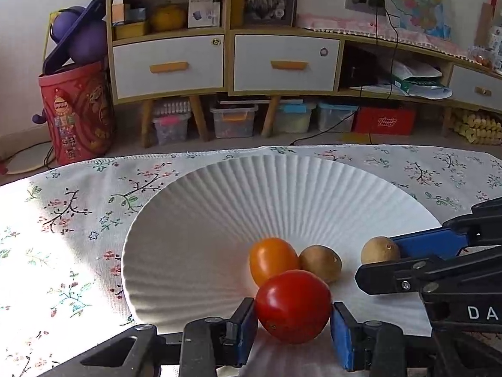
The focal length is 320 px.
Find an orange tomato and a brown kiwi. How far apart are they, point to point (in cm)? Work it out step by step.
Orange tomato: pixel (273, 260), depth ≈ 18.5 cm
Brown kiwi: pixel (321, 263), depth ≈ 19.4 cm
Gap in the image plane ≈ 2.9 cm
Depth gap = 19.4 - 18.5 = 0.9 cm
Total distance = √(gap in the image plane² + depth gap²) = √(2.9² + 0.9²) = 3.0 cm
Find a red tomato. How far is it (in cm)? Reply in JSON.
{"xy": [293, 306], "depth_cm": 13.4}
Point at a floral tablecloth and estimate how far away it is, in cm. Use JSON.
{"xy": [46, 241], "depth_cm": 20.3}
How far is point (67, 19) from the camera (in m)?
0.64
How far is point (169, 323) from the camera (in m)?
0.14
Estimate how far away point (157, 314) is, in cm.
13.8
